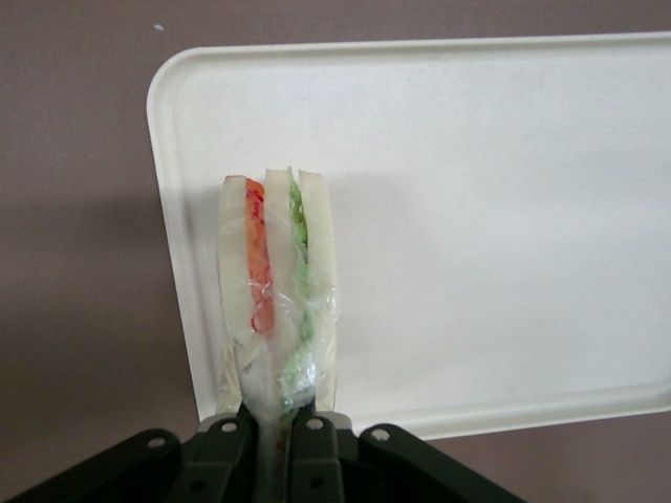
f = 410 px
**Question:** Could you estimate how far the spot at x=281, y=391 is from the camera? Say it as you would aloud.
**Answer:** Twelve centimetres

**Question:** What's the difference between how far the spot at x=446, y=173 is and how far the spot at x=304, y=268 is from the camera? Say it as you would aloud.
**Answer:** Twelve centimetres

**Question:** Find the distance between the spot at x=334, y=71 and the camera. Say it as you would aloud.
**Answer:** Twenty-four centimetres

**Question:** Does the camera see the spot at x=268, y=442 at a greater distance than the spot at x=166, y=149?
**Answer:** No

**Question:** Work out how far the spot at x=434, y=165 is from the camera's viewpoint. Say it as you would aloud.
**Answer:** Twenty-six centimetres

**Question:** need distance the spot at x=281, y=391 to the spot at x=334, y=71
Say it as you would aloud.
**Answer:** Nineteen centimetres

